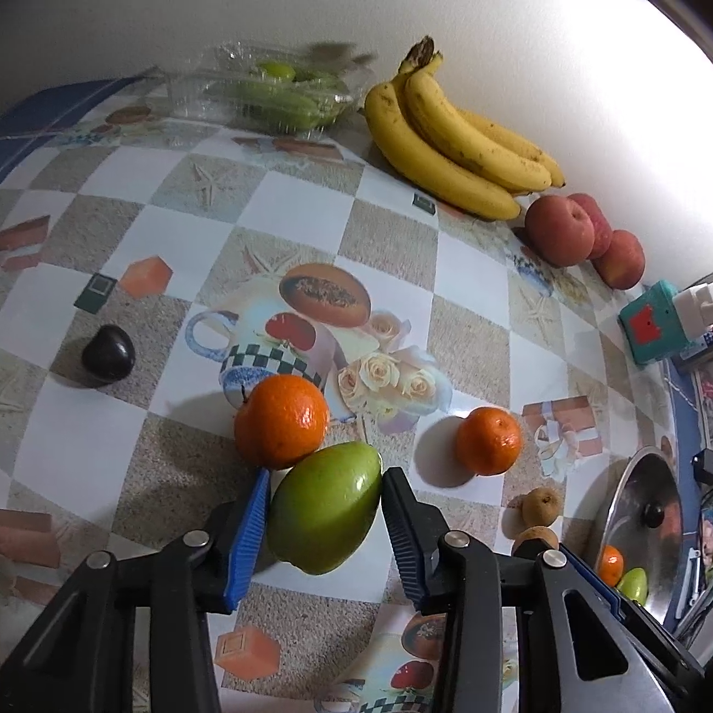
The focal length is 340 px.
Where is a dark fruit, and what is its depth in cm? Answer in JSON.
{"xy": [110, 355], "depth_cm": 13.0}
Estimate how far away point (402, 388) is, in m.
0.178
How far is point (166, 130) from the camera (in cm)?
20.9
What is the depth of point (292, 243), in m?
0.192
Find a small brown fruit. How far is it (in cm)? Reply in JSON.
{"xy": [539, 508], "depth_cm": 15.4}
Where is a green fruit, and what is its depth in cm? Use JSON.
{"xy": [323, 506], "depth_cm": 10.9}
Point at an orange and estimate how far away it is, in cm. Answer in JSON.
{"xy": [281, 422], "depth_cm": 11.8}
